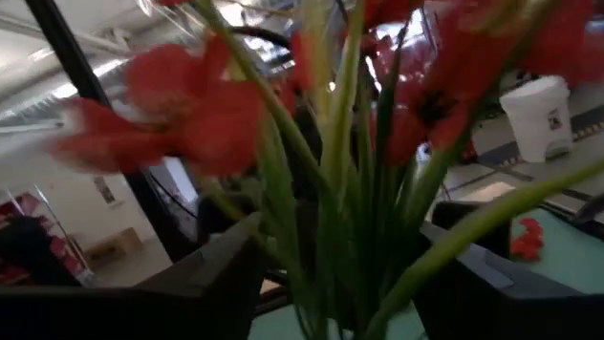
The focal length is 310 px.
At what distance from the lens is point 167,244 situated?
64.5 cm

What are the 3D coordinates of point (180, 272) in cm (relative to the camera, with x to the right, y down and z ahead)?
(-2.5, 2.1, 6.5)

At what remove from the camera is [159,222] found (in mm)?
633

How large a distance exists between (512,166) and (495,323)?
10.395 feet

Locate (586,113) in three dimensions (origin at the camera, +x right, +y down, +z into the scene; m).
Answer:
(2.789, -0.558, 3.012)

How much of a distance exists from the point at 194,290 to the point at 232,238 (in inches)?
1.05

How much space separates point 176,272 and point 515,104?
3064mm

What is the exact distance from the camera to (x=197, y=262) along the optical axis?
0.230 ft

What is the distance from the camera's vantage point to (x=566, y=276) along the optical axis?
458 millimetres

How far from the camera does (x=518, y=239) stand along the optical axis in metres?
0.547

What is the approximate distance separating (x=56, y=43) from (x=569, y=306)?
2.414ft

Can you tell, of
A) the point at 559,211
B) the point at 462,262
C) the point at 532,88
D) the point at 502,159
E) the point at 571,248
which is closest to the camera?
the point at 462,262

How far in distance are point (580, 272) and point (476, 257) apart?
55.1cm

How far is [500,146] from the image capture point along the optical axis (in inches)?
123.70

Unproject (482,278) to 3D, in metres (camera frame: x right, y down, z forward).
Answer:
(0.036, 0.022, 0.062)

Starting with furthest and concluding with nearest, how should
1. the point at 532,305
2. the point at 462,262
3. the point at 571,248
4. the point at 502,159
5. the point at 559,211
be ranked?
the point at 502,159 → the point at 559,211 → the point at 571,248 → the point at 462,262 → the point at 532,305

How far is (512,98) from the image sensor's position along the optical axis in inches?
98.75

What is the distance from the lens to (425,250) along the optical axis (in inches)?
3.34

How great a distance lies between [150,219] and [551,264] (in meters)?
0.720

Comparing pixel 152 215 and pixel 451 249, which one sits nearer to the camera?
pixel 451 249

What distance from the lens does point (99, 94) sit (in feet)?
1.940

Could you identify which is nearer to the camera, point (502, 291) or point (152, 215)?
point (502, 291)
